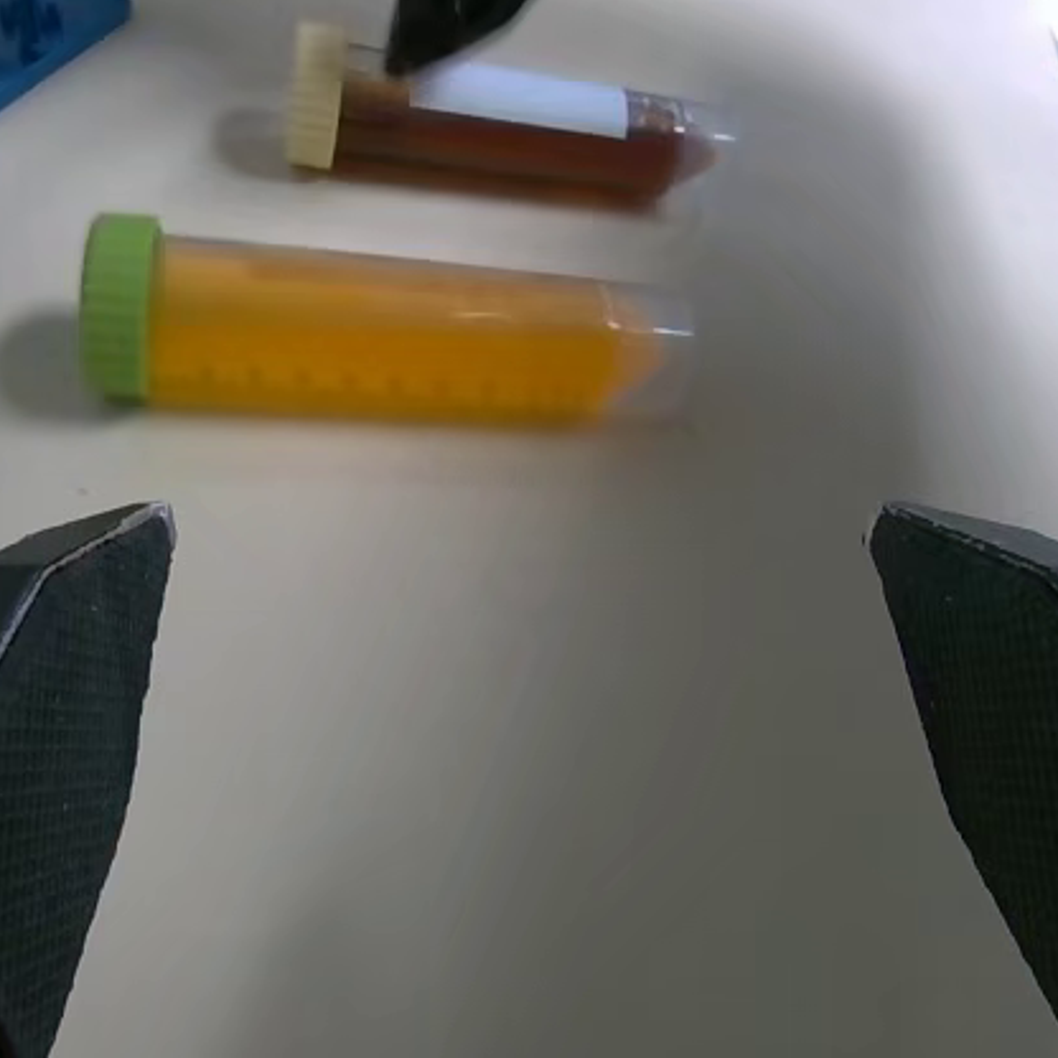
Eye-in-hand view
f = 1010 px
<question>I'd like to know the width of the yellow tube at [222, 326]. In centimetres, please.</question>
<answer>roughly 3.2 centimetres</answer>
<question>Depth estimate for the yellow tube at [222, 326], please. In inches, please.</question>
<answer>roughly 7.3 inches</answer>
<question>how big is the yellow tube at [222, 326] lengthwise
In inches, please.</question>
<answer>roughly 4.9 inches</answer>
